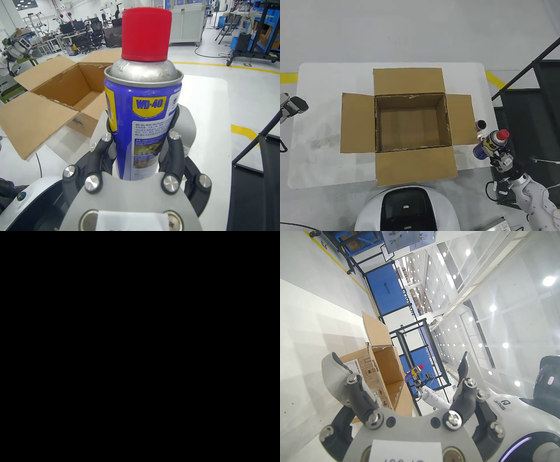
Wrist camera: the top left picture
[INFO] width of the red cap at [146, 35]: 31 millimetres
